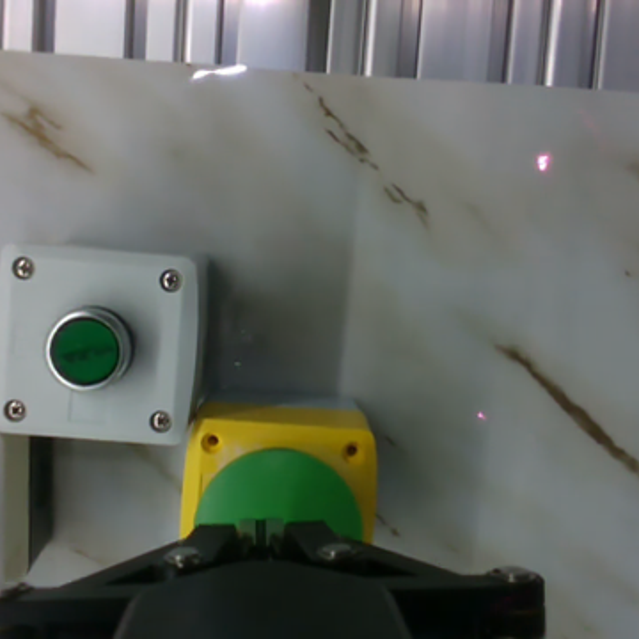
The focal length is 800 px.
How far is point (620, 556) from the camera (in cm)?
36.9
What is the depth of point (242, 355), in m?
0.360
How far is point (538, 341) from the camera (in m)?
0.360
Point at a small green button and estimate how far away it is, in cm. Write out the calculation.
Position in the image: (82, 343)
Opposite edges: (48, 352), (119, 352)
Apparent size = 119 - 48 = 71 px
True size ≈ 2.4 cm
Distance from the camera = focal length · true size / apparent size = 800 · 2.4 / 71 = 27.0 cm
